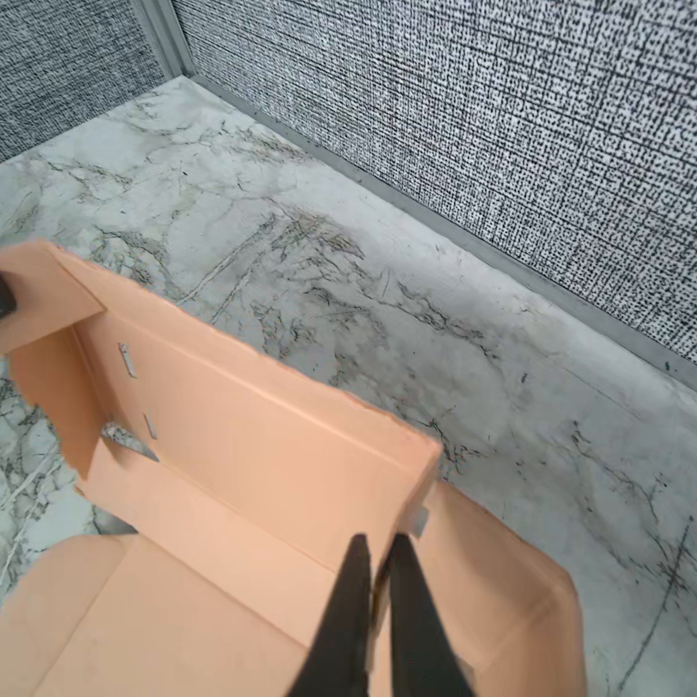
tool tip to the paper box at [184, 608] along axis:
6.6 cm
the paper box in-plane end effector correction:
left 10.4 cm and down 13.1 cm
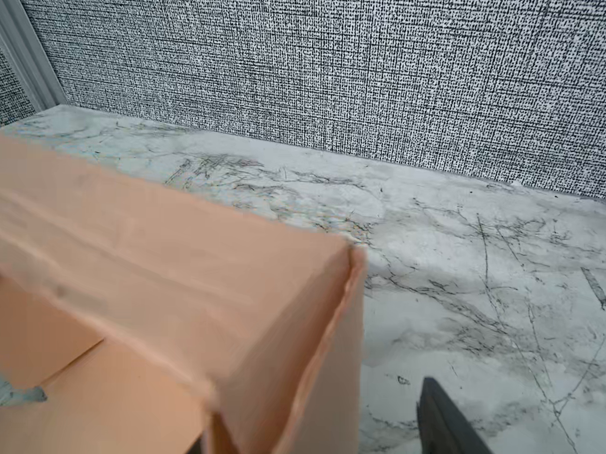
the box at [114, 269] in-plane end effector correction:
left 5.2 cm and up 4.4 cm
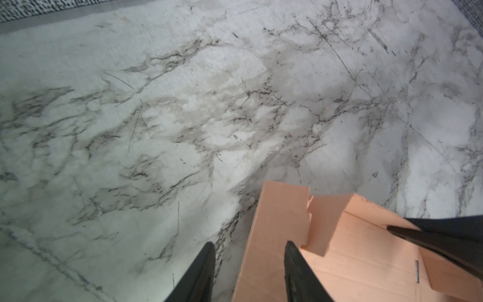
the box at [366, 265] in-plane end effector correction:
right 11.1 cm and down 7.0 cm
